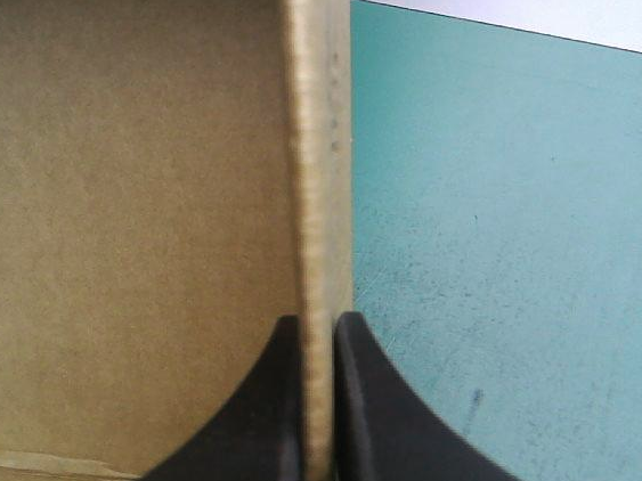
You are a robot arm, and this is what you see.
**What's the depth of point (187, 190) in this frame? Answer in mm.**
172 millimeters

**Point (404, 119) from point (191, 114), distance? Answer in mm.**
394 millimeters

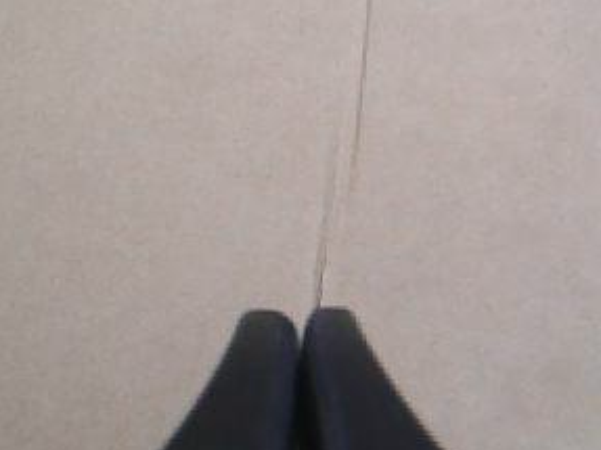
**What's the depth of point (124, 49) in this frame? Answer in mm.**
305 millimeters

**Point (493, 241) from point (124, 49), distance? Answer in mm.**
122 millimeters

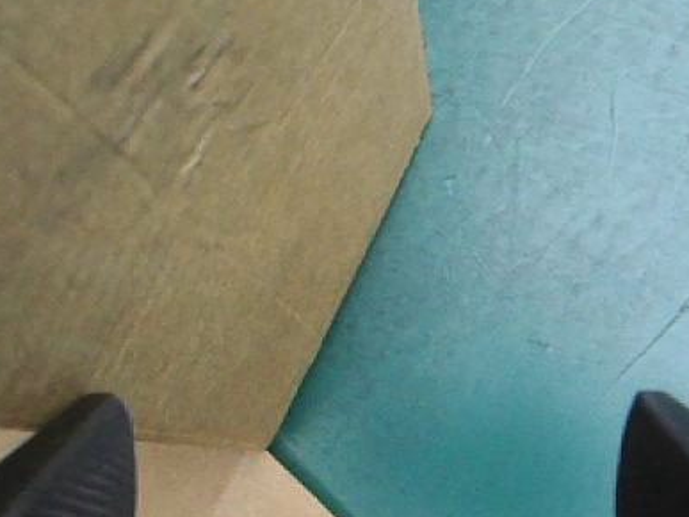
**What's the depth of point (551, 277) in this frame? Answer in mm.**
232 millimeters

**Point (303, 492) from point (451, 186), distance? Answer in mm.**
90 millimeters

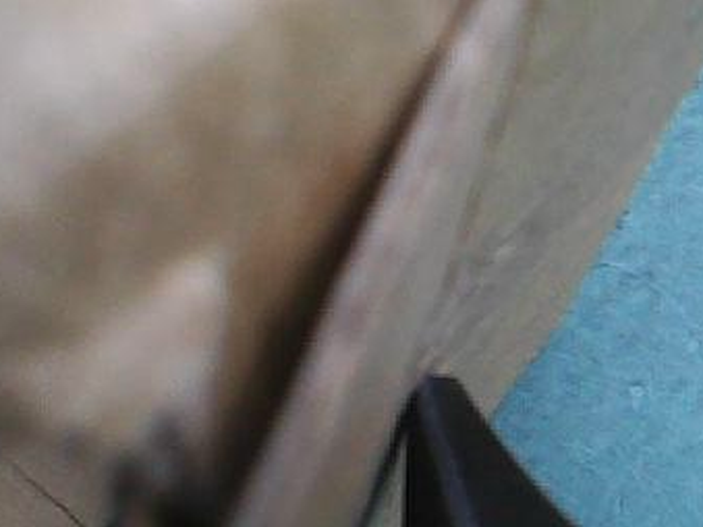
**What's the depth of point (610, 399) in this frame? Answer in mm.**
228 millimeters

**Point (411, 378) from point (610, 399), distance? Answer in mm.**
123 millimeters

